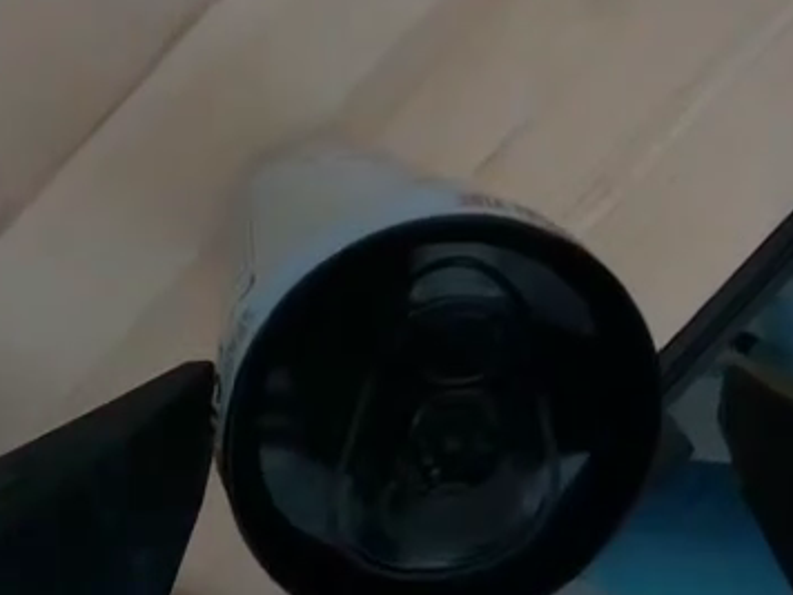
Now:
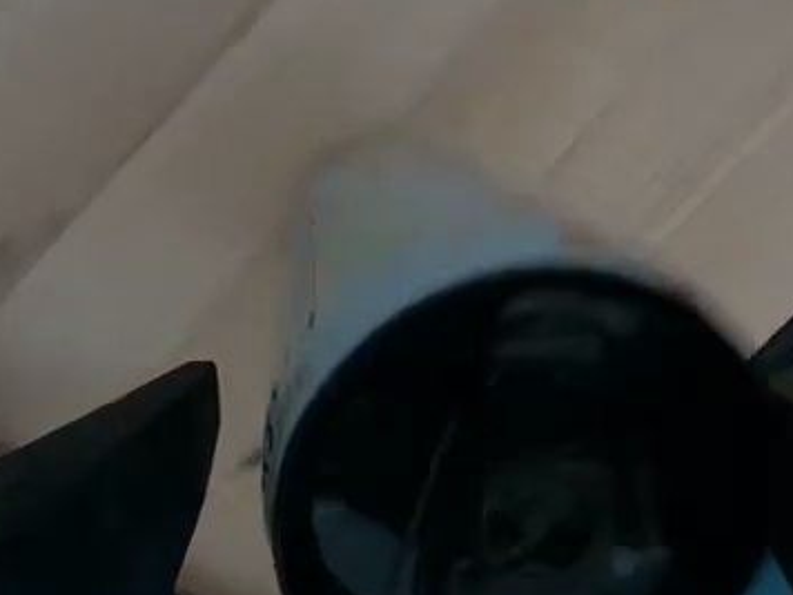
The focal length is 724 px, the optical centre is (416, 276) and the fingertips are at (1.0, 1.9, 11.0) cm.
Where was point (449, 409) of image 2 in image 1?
[373, 350]
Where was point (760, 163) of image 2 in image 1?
[667, 167]
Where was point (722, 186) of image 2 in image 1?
[633, 188]
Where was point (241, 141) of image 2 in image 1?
[180, 145]
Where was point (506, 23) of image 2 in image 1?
[435, 31]
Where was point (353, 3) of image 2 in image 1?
[292, 8]
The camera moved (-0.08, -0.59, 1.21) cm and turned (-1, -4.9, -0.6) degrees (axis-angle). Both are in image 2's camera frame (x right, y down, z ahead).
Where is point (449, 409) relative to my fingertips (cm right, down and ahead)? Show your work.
In image 1: (373, 350)
Lens distortion: small
With the camera's turn undone = (373, 350) rotated by (1, 4.9, 0.6) degrees = (434, 337)
Parallax in y = 337 − 409 = -72 px
Pixels from centre = 337 − 276 = 61 px
Depth = (focal length × move down − pixels from centre × move ahead) / parallax = (724 × (-0.59) − 61 × 1.21) / (-72) = (-427.16 − 73.81) / (-72) = -500.97 / (-72) = 7.0 cm
Right of the camera = (x − centre x) × depth / focal length = (449 − 416) × 7.0 / 724 = 0.3 cm
Down from the camera = (y − centre y) × depth / focal length = (409 − 276) × 7.0 / 724 = 1.3 cm
From the fingertips = (right, down, depth) − fingertips = (0.3, 1.3, 7.0) − (1.0, 1.9, 11.0) = (-0.7, -0.6, -4.0) cm
Would the fingertips close on that exact spot? no
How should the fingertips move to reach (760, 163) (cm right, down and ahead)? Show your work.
In image 1: (667, 167)
Lens distortion: small, but there's too little parallax to triangulate reliably
Estimated depth ≈ 24.1 cm
Right of the camera ≈ 11.6 cm
Down from the camera ≈ -3.8 cm
From the fingertips = (right, down, depth) − fingertips = (11.6, -3.8, 24.1) − (1.0, 1.9, 11.0) = (10.6, -5.7, 13.1) cm
Would the fingertips close on that exact spot? no
